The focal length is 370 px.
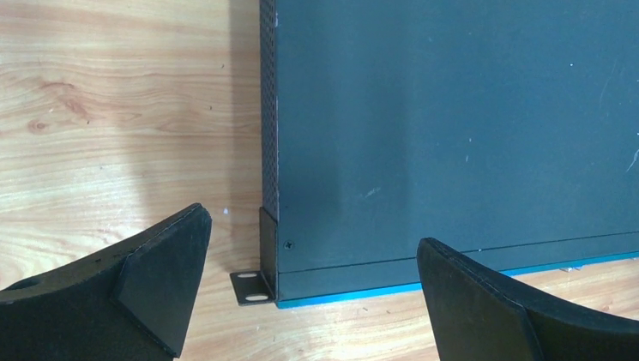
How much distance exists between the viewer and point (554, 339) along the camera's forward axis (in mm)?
65

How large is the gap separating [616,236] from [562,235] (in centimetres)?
5.4

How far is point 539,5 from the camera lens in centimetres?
21.5

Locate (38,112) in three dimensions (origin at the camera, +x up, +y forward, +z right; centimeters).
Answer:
(3.3, 17.9, -13.9)

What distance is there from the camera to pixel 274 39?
0.173 meters

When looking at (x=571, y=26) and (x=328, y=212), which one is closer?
(x=328, y=212)

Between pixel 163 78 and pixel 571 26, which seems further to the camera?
pixel 571 26

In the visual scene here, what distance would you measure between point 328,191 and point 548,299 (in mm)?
116

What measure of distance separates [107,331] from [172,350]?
0.137 ft

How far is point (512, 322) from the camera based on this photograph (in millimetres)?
78

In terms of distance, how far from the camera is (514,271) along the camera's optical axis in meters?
0.237

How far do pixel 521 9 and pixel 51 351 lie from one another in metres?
0.253

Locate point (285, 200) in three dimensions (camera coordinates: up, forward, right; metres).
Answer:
(-0.010, 0.182, -0.017)

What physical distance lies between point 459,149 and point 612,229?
149 mm

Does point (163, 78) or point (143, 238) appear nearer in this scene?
point (143, 238)

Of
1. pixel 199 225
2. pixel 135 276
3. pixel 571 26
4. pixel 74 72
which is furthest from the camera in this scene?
pixel 571 26

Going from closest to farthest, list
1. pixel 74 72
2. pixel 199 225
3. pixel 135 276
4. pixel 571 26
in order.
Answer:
pixel 135 276 → pixel 199 225 → pixel 74 72 → pixel 571 26

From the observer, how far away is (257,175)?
0.718 feet

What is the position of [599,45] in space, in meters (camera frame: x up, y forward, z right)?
(0.084, 0.234, 0.174)

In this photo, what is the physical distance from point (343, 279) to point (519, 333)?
12.6cm

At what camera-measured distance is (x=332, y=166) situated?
18.7 cm

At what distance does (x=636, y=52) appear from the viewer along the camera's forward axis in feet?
0.807

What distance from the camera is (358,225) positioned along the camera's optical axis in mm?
196
